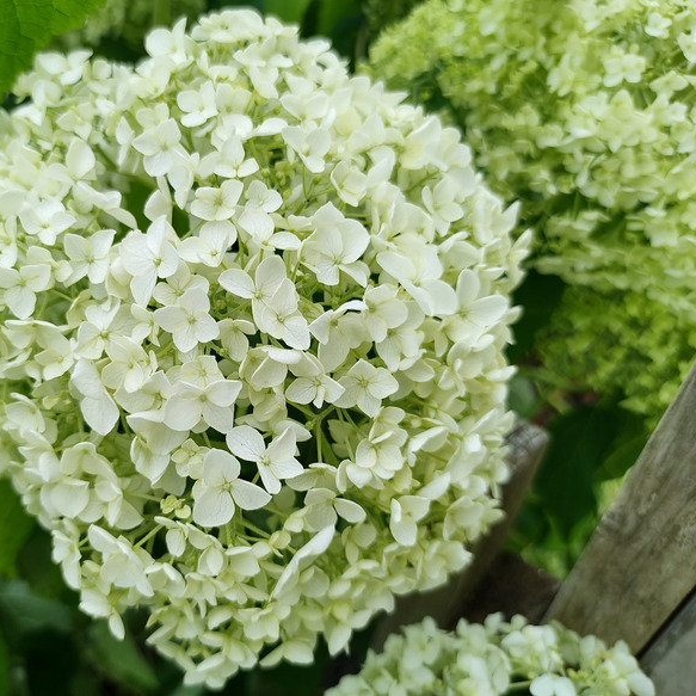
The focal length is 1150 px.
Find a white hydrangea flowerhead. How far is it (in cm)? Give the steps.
Pixel: (229, 340)
Edge pixels: (129, 68), (344, 646)
Apparent size = √((344 − 129)² + (646 − 68)²) = 617 px
Actual size ≈ 18.2 cm
Distance from the camera = focal length × actual size ÷ apparent size = 1150 × 18.2 ÷ 617 = 33.9 cm
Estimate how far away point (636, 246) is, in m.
0.391
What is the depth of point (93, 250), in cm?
33.6
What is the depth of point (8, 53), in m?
0.347
